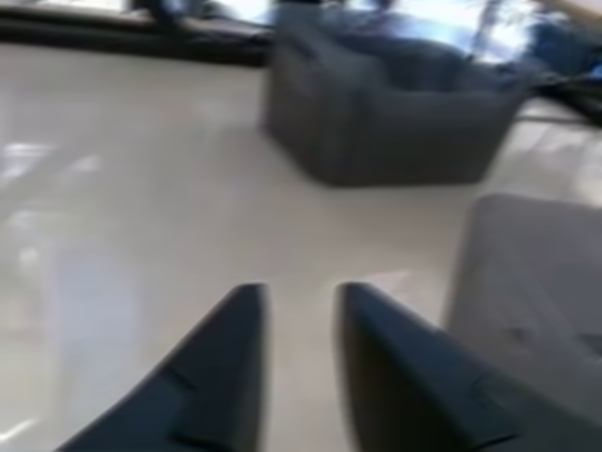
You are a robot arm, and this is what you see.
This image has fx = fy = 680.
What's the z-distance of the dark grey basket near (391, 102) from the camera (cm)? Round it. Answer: 47 centimetres
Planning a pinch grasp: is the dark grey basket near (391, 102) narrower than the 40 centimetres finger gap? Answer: yes
